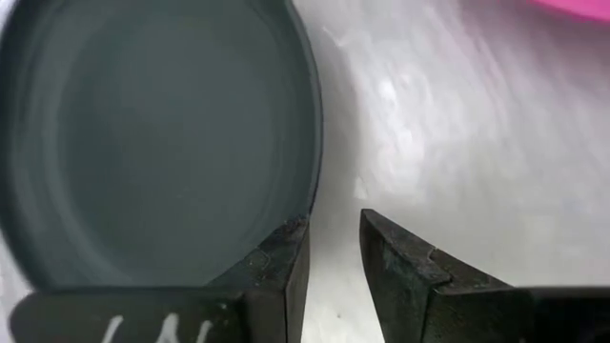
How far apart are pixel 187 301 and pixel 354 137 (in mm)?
106

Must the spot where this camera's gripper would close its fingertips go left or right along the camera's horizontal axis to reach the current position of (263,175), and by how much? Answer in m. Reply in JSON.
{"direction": "left", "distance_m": 0.029}

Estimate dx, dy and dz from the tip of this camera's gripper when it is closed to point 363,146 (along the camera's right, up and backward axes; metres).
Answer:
(0.013, 0.031, -0.020)

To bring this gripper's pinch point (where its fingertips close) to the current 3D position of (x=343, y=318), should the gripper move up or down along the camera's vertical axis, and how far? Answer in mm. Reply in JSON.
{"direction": "down", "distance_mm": 43}

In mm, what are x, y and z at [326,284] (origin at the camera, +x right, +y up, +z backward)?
(8, -48, -136)

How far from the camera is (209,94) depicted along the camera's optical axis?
14.6 centimetres

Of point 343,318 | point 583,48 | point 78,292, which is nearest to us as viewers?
point 78,292

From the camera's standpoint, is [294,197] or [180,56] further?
[180,56]

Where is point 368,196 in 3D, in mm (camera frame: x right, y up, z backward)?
(25, -9, -129)

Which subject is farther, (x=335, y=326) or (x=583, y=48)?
(x=335, y=326)

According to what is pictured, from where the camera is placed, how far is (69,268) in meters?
0.167

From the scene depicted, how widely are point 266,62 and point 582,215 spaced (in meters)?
0.130

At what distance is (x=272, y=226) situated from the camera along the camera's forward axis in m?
0.133

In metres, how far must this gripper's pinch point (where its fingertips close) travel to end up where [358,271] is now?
0.032

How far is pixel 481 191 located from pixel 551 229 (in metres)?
0.024

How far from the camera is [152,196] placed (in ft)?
0.518

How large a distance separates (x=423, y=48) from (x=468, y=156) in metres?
0.046

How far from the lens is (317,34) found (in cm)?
13.8

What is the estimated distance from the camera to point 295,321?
0.076m

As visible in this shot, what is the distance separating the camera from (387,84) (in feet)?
0.413

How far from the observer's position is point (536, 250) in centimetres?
10.6

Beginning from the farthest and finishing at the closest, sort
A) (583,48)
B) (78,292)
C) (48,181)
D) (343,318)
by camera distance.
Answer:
(48,181) → (343,318) → (583,48) → (78,292)

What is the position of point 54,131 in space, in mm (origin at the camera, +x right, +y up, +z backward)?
(-148, 25, -178)

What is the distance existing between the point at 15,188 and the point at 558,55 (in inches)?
10.43

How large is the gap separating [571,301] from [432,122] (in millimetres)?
94

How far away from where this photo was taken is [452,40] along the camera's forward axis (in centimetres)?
11.7
